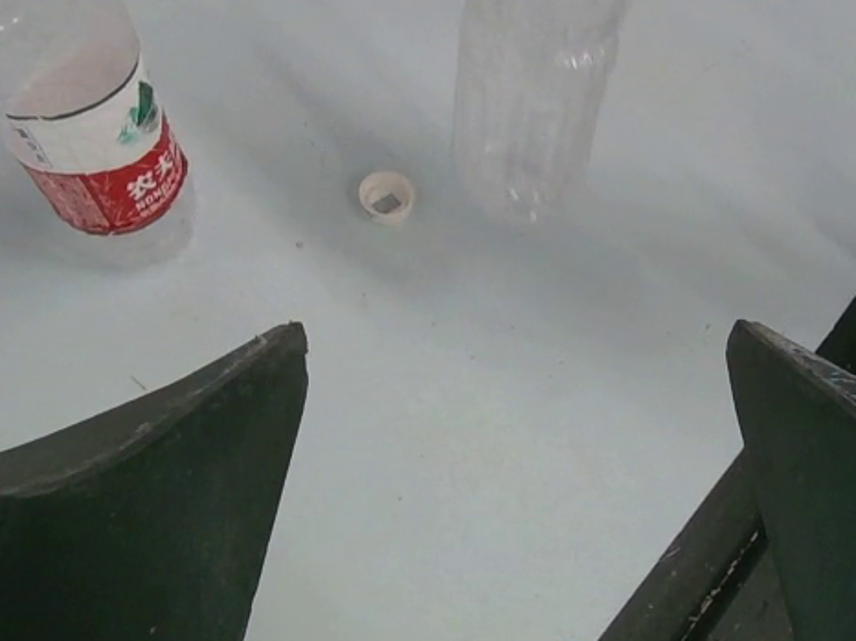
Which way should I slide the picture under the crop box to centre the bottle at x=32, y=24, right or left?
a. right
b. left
a
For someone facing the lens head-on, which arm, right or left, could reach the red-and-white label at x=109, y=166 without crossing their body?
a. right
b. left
a
